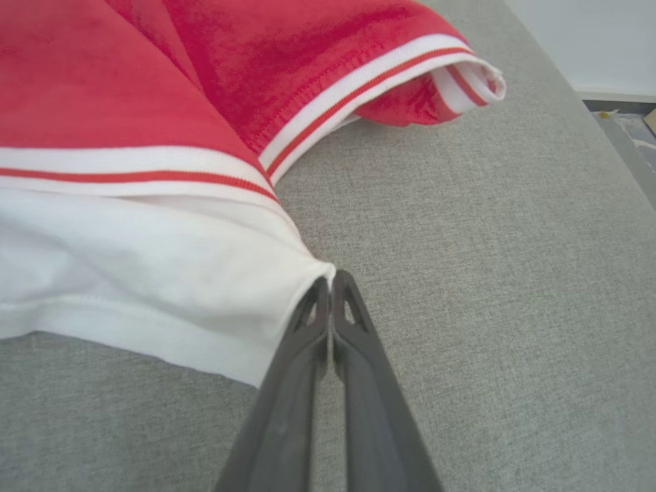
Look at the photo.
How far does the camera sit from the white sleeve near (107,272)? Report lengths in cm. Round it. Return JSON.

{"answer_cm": 11}

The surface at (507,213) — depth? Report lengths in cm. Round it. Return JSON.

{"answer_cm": 18}

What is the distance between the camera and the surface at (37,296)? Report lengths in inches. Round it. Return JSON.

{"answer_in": 5}

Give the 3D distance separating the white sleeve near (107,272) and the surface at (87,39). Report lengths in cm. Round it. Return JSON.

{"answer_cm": 9}

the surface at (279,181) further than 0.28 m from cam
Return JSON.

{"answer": false}

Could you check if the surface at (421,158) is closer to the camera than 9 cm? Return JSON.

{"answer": false}

